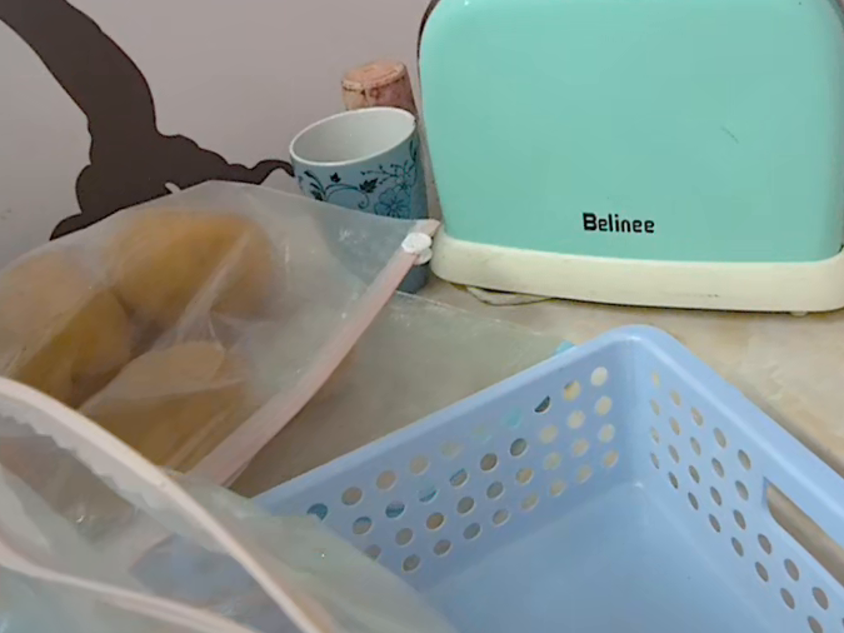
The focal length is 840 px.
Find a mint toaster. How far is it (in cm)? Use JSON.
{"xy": [642, 54], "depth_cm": 43.5}
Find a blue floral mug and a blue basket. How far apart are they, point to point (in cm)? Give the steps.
Blue floral mug: at (375, 163), depth ≈ 50.1 cm
Blue basket: at (709, 617), depth ≈ 34.9 cm
Difference across the image ≈ 26.8 cm
Depth difference = 50.1 - 34.9 = 15.2 cm
Distance = sqrt(difference across the image^2 + depth difference^2) = sqrt(26.8^2 + 15.2^2) = 30.8 cm
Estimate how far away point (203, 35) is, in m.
0.65
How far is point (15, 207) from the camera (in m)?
0.65
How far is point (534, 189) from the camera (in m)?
0.50
